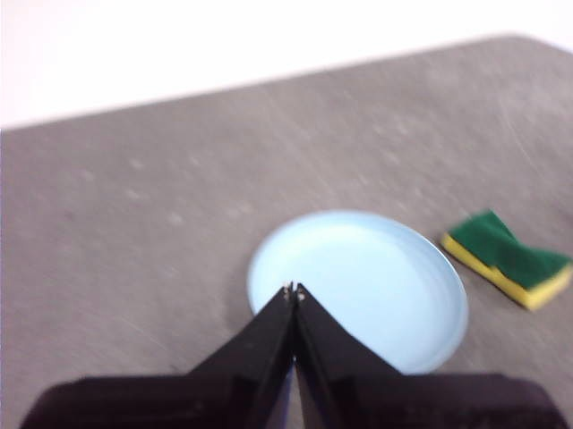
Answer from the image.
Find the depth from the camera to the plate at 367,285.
0.417 m
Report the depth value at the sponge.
0.410 m
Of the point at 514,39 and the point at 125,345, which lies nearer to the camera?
The point at 125,345
